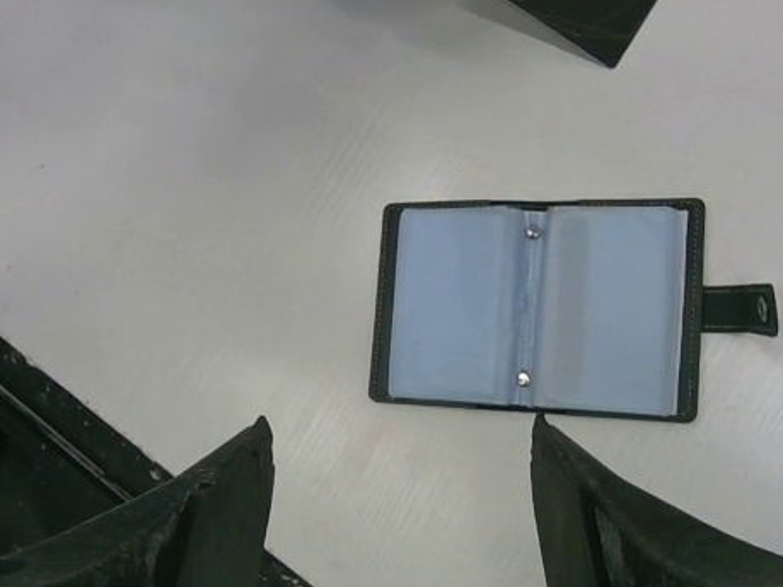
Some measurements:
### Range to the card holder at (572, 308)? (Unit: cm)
approximately 31.8 cm

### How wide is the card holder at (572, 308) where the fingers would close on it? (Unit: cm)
approximately 10.2 cm

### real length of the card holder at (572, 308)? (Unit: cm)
approximately 18.7 cm

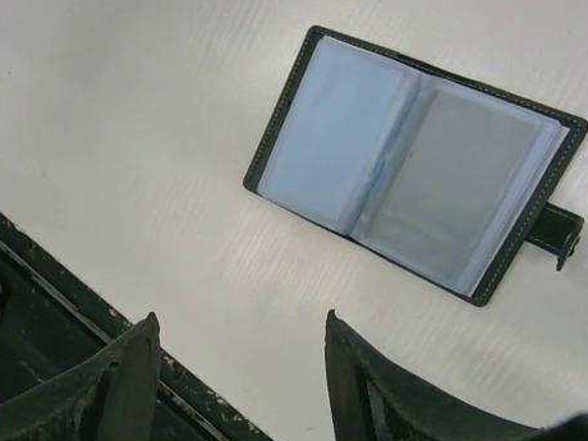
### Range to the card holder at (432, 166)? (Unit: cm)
approximately 26.6 cm

